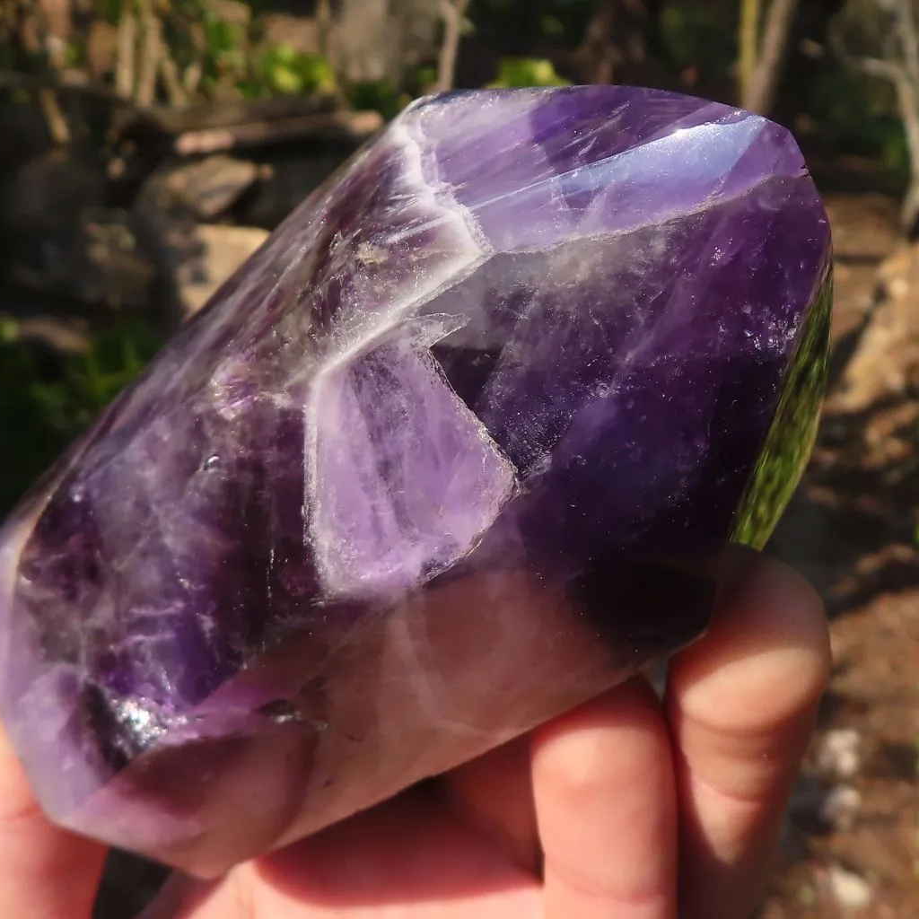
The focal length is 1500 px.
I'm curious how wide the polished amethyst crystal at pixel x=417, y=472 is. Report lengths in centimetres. 5.8
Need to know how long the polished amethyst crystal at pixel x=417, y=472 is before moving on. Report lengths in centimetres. 10.3
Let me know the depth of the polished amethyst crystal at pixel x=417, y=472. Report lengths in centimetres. 15.5
